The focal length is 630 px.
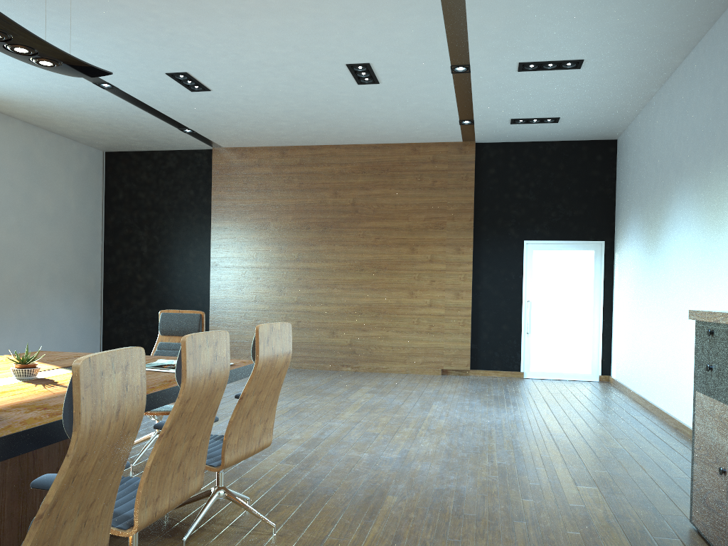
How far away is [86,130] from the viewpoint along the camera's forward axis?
384 inches

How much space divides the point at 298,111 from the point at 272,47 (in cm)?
219

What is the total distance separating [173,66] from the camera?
6.86m

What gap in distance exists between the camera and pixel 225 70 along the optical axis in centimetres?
694

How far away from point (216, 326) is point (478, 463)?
22.6 ft

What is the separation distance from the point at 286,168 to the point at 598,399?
6039 mm

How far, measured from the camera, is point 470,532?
3.43m

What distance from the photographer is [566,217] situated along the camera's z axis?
32.0ft

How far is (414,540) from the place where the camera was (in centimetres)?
330

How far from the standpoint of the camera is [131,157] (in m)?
11.2

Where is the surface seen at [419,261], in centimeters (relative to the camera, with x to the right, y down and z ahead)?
(90, -66, 1010)

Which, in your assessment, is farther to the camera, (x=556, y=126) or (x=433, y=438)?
(x=556, y=126)

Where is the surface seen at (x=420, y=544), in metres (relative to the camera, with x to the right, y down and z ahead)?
(0.29, 1.25, 3.24)

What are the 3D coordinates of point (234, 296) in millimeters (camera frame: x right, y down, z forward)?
(-2207, -102, 10713)

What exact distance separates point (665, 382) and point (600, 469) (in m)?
2.53

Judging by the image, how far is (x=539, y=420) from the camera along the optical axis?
6.56 metres

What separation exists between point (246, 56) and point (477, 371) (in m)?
5.88

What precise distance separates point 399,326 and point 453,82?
4.20 metres

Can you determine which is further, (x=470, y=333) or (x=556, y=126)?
(x=470, y=333)

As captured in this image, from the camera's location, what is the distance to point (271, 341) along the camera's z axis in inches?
129

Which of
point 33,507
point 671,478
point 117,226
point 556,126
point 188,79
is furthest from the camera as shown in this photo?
point 117,226

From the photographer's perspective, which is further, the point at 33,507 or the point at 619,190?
the point at 619,190

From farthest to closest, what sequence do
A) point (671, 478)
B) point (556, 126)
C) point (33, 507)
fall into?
point (556, 126), point (671, 478), point (33, 507)
